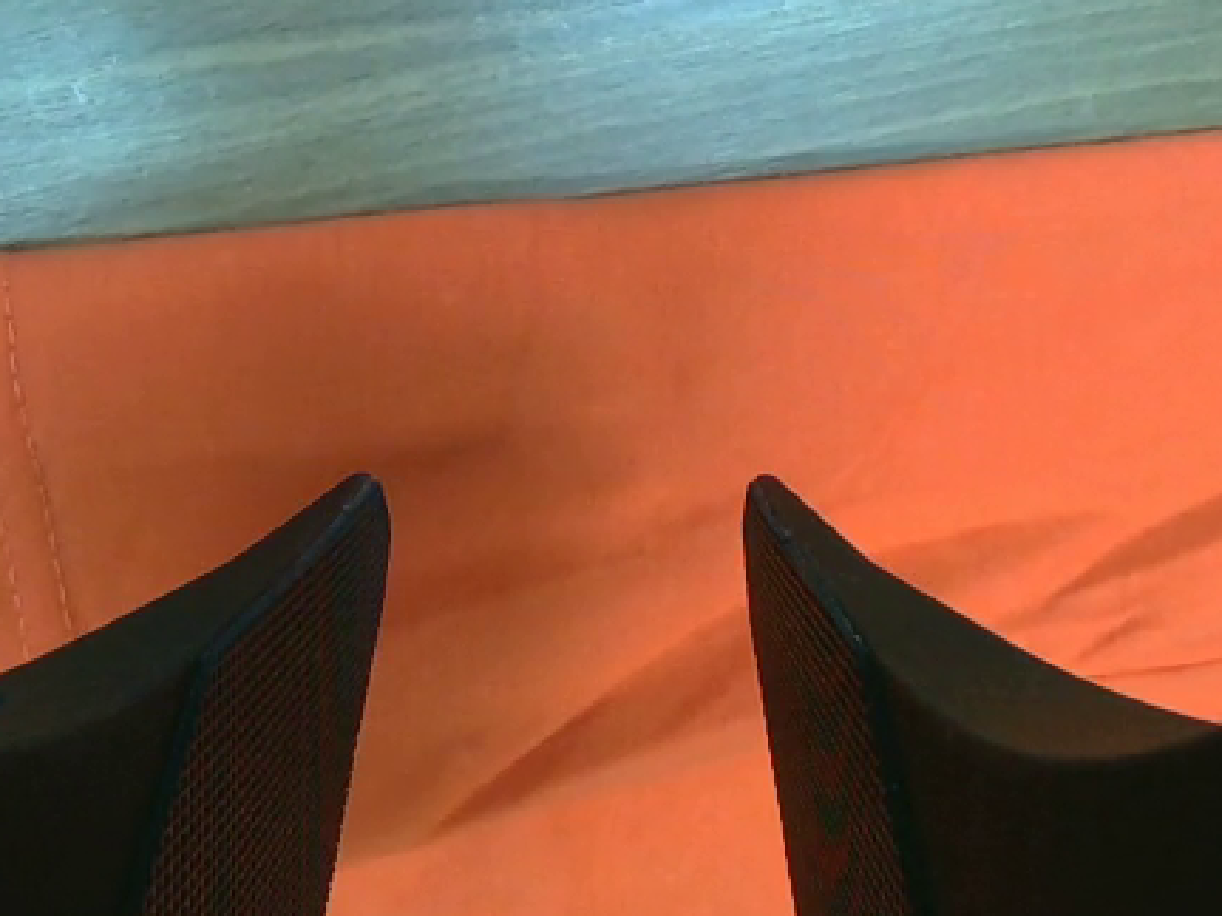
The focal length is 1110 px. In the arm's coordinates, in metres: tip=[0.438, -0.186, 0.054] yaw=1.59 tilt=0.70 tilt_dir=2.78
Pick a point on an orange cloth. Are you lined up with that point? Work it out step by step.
Orange cloth: at (1155, 401)
Spot straight below the gripper: (505, 431)
Offset right in the image ~ 0.128 m
Offset up in the image ~ -0.004 m
Image right, in the arm's axes = (cos(yaw), sin(yaw)) = (cos(1.59), sin(1.59)) = (-0.019, 1.000)
Image up, in the arm's axes = (-sin(yaw), cos(yaw)) = (-1.000, -0.019)
Move = offset right * image right + offset up * image up = 0.128 * (-0.019, 1.000) + (-0.004) * (-1.000, -0.019) = (0.002, 0.128) m
Target = tip + move = (0.438, -0.186) + (0.002, 0.128) = (0.440, -0.058) m
Length of the move = sqrt(0.002**2 + 0.128**2) = 0.128 m
Lined up (within 0.02 m)? 0.128 >= 0.02, so no
